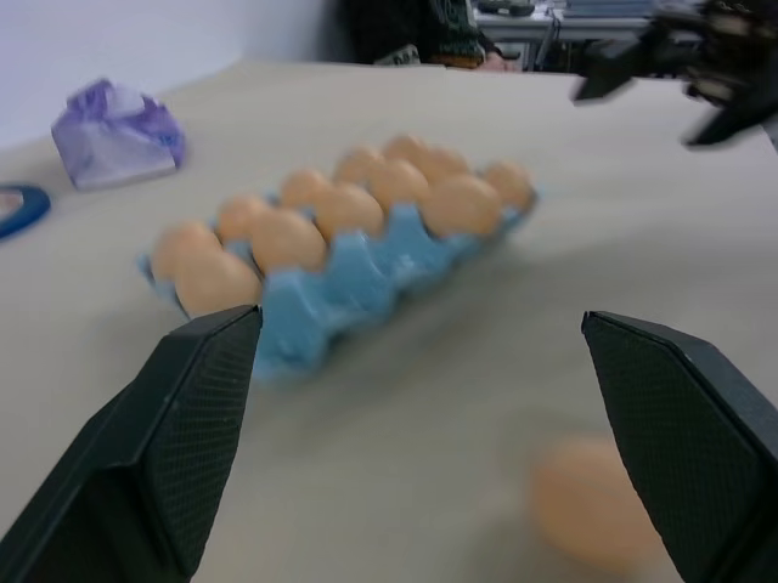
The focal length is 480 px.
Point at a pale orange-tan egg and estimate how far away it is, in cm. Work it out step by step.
Pixel: (287, 242)
Edge pixels: (251, 242), (322, 239)
Apparent span = √((322 - 251)² + (242 - 239)²) = 71 px
True span ≈ 3.6 cm
Depth = focal length × true span / apparent span = 480 × 3.6 / 71 = 24.3 cm
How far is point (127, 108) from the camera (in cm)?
44.0
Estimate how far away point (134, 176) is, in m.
0.465
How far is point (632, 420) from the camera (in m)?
0.083
